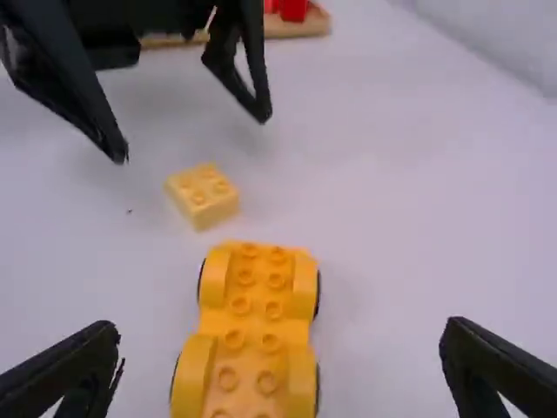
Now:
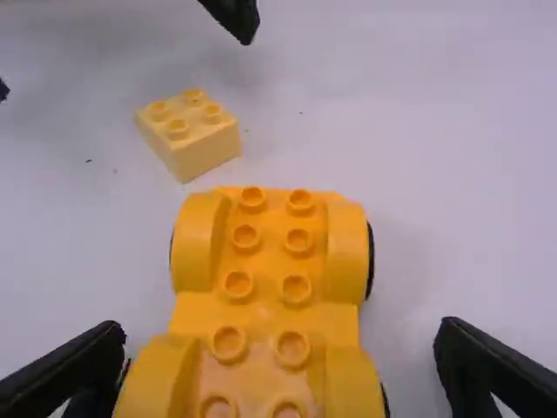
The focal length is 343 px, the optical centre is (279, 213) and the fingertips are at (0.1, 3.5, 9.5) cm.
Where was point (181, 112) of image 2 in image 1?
[200, 183]
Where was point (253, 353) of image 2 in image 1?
[248, 346]
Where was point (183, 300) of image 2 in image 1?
[207, 313]
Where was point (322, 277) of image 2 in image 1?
[288, 303]
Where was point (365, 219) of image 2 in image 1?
[316, 269]
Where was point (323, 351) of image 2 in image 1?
[286, 346]
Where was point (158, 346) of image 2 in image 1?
[197, 339]
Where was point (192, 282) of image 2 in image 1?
[213, 303]
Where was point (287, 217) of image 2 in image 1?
[270, 265]
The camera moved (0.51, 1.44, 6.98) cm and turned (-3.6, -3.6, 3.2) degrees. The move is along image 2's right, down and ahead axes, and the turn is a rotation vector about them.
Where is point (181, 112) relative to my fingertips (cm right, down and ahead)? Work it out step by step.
In image 1: (200, 183)
Lens distortion: small
With the camera's turn undone = (200, 183) rotated by (3.6, 3.6, -3.2) degrees = (220, 166)
Shift in y = 166 − 112 = 54 px
Pixels from centre = 166 − 213 = -47 px
Depth = (focal length × move down − pixels from centre × move ahead) / shift = (343 × 1.44 − (-47) × 6.98) / 54 = (493.92 − (-328.06)) / 54 = 821.98 / 54 = 15.2 cm
Right of the camera = (x − centre x) × depth / focal length = (181 − 279) × 15.2 / 343 = -4.3 cm
Down from the camera = (y − centre y) × depth / focal length = (112 − 213) × 15.2 / 343 = -4.5 cm
From the fingertips = (right, down, depth) − fingertips = (-4.3, -4.5, 15.2) − (0.1, 3.5, 9.5) = (-4.4, -8.0, 5.7) cm
If I closed now, would that point be between the fingertips? no
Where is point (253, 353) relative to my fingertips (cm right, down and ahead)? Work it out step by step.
In image 1: (248, 346)
Lens distortion: small
With the camera's turn undone = (248, 346) rotated by (3.6, 3.6, -3.2) degrees = (277, 322)
Shift in y = 322 − 353 = -31 px
Pixels from centre = 322 − 213 = 109 px
Depth = (focal length × move down − pixels from centre × move ahead) / shift = (343 × 1.44 − 109 × 6.98) / (-31) = (493.92 − 760.82) / (-31) = -266.9 / (-31) = 8.6 cm
Right of the camera = (x − centre x) × depth / focal length = (253 − 279) × 8.6 / 343 = -0.7 cm
Down from the camera = (y − centre y) × depth / focal length = (353 − 213) × 8.6 / 343 = 3.5 cm
From the fingertips = (right, down, depth) − fingertips = (-0.7, 3.5, 8.6) − (0.1, 3.5, 9.5) = (-0.8, 0.0, -0.9) cm
If I closed now, would that point be between the fingertips? yes
